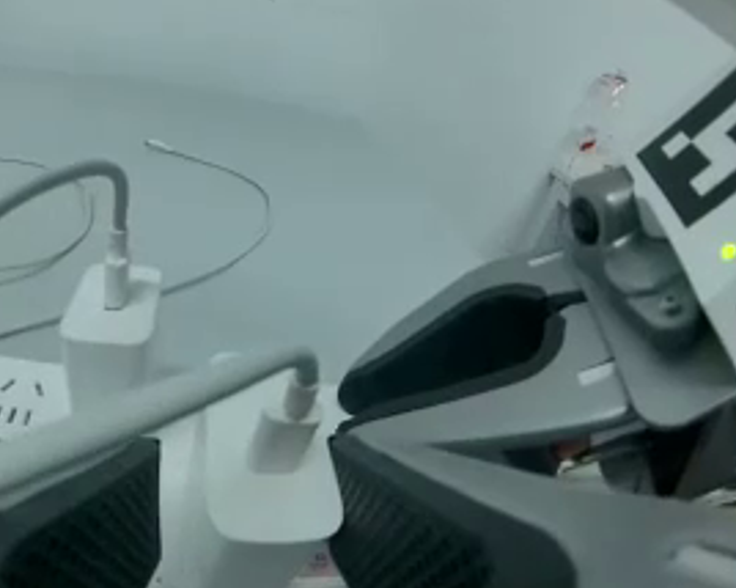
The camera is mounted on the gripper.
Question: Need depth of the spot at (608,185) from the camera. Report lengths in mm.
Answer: Roughly 135 millimeters from the viewpoint.

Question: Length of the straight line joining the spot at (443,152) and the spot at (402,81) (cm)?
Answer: Estimated: 22.2 centimeters.

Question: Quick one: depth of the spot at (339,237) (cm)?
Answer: Approximately 41.6 centimeters.

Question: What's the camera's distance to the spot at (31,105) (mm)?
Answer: About 464 millimeters from the camera.

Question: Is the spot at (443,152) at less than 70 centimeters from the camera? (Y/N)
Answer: N

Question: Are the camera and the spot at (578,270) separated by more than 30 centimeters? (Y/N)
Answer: N

